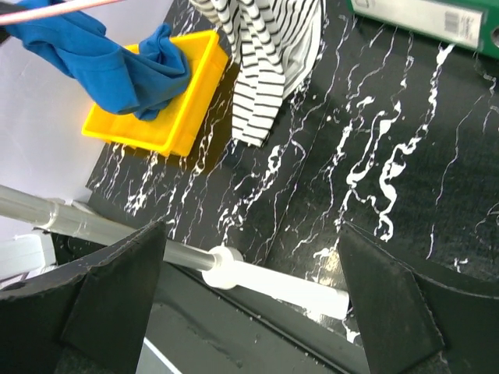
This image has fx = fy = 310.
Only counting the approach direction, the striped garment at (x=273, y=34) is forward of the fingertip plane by 36.7cm.
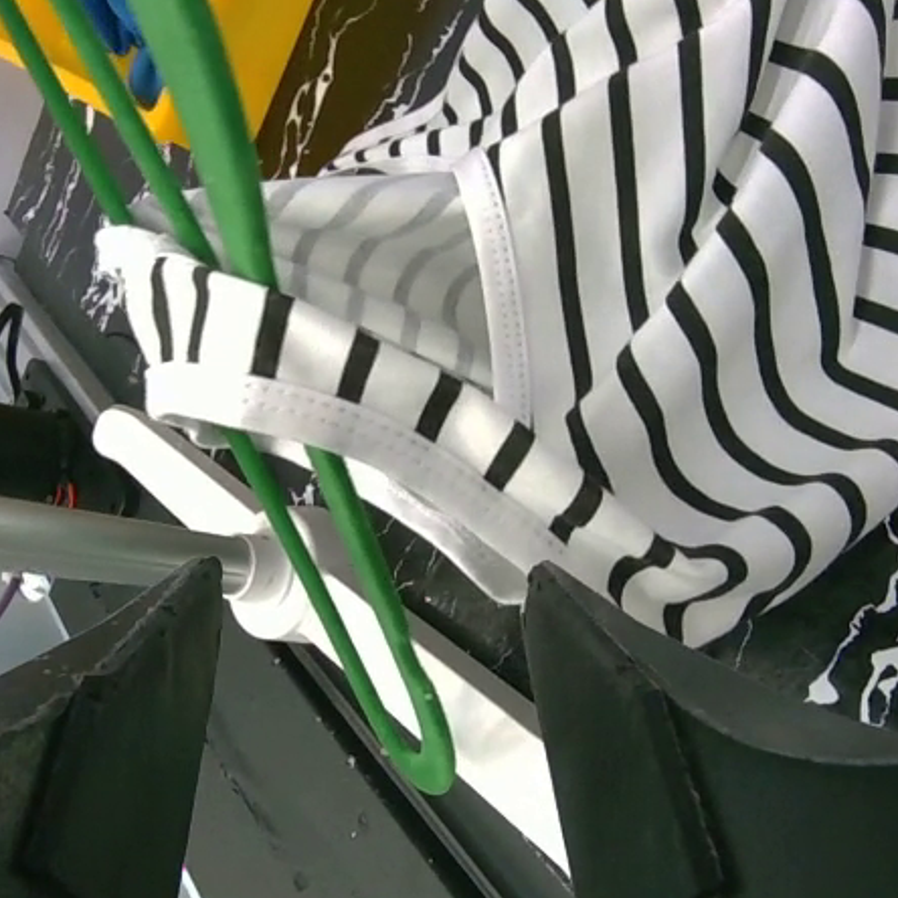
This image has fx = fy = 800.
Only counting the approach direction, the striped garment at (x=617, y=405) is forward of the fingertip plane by 5.9cm.
